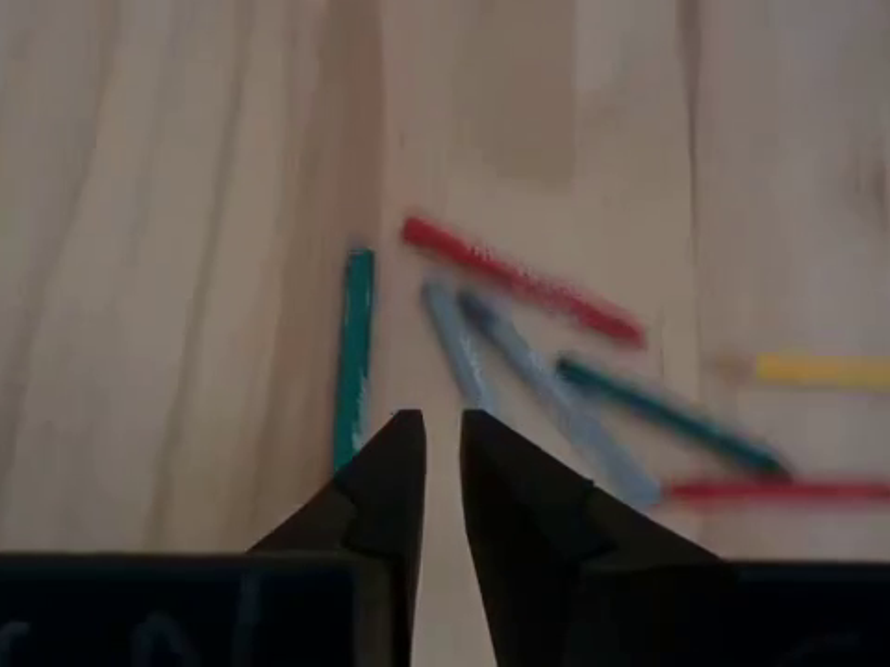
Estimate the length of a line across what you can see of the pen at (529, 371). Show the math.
Actual size ≈ 8.7 cm
Opposite edges: (459, 295), (651, 504)
Apparent size = √((651 − 459)² + (504 − 295)²) = 284 px
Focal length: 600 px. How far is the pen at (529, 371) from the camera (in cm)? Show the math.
Distance = focal length × actual size ÷ apparent size = 600 × 8.7 ÷ 284 = 18.4 cm
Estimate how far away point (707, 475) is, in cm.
19.1
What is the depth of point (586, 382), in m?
0.186
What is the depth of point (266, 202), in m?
0.177
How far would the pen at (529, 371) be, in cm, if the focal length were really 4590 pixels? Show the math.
Distance = focal length × actual size ÷ apparent size = 4590 × 8.7 ÷ 284 = 140.6 cm
